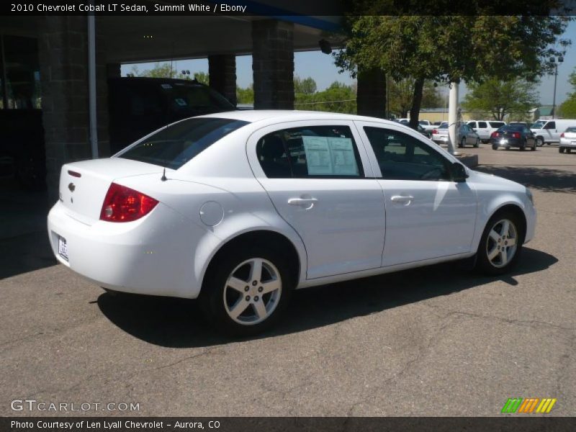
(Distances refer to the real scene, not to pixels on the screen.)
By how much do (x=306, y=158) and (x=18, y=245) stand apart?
14.3 ft

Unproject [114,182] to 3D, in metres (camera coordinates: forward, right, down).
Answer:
(4.31, -1.19, -0.23)

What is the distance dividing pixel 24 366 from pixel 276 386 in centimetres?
168

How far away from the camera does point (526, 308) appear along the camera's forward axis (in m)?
5.34

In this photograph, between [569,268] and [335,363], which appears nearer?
[335,363]

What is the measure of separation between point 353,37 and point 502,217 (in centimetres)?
917

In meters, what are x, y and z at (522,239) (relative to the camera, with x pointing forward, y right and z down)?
(6.43, 2.41, 0.24)

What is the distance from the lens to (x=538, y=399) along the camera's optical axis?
3.75 m

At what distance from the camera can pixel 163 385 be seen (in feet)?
12.6

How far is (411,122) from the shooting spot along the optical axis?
17.1 m

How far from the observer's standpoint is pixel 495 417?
3.53m

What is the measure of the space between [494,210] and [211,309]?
3.10m

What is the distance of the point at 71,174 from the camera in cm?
486

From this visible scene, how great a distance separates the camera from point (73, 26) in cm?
920

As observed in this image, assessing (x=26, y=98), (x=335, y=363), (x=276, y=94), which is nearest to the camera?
(x=335, y=363)

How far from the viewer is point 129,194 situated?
166 inches

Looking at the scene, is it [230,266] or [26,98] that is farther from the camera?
[26,98]

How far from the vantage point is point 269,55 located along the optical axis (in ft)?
42.6

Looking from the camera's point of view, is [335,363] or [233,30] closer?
[335,363]

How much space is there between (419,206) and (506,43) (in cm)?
844

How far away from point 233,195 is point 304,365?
1.27 m

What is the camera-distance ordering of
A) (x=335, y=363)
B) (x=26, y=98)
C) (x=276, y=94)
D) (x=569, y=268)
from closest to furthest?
(x=335, y=363) < (x=569, y=268) < (x=276, y=94) < (x=26, y=98)

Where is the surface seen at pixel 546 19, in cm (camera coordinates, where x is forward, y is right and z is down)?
(1341, 554, -421)
